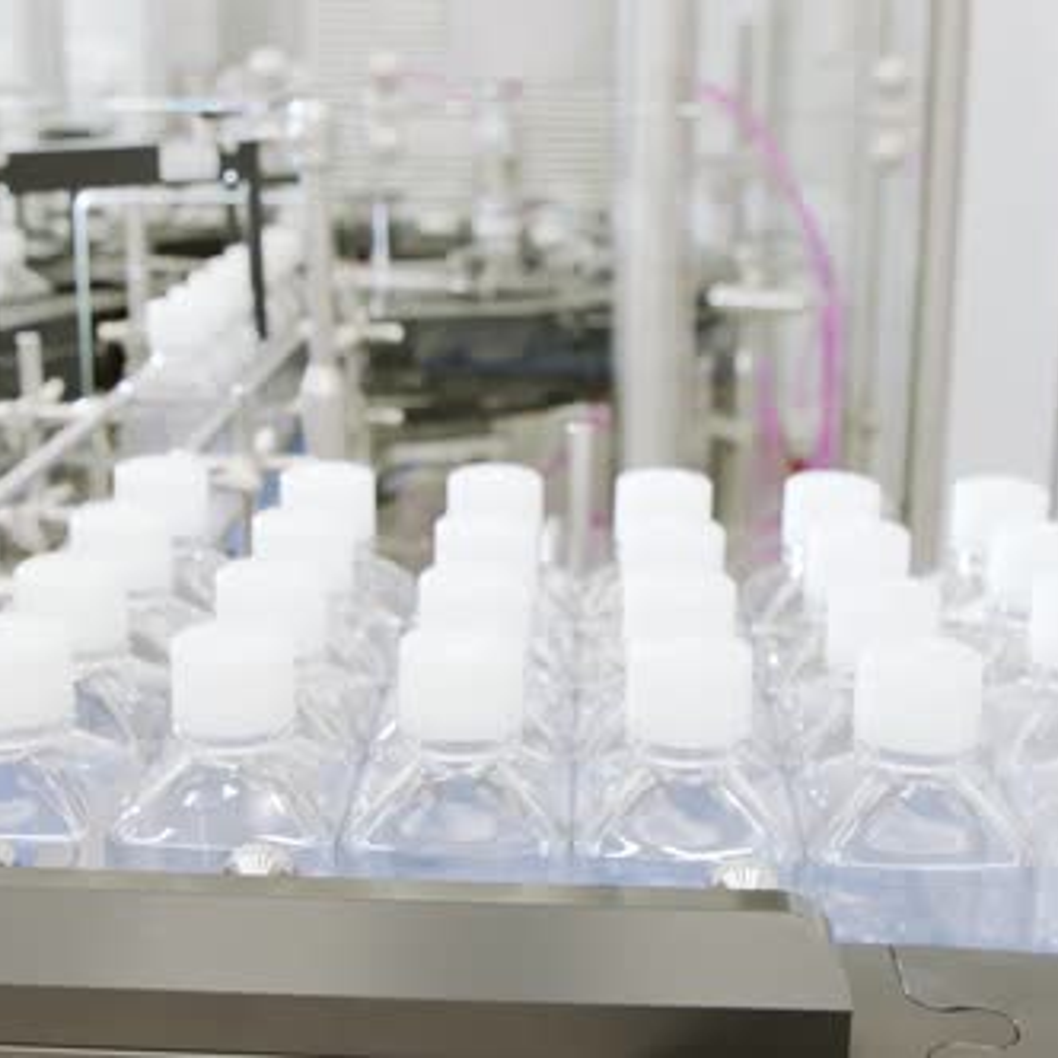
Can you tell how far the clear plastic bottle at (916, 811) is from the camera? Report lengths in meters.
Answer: 0.951 m
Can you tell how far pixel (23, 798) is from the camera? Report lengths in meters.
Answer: 0.955 m
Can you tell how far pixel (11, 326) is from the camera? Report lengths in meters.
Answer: 1.683 m
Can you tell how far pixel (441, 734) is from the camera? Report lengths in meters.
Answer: 0.947 m
